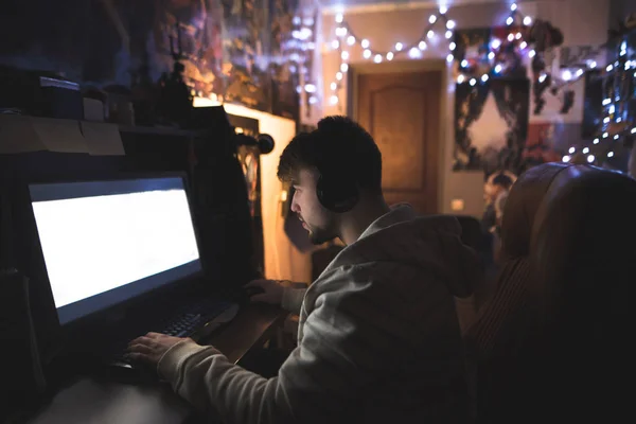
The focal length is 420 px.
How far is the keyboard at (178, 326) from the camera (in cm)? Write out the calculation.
Endpoints: (119, 367), (230, 300)
True size ≈ 32.2 cm
Size in pixels = sqrt((230 - 119)^2 + (367 - 300)^2) = 130 px
Distance = focal length * true size / size in pixels = 420 * 32.2 / 130 = 104.0 cm
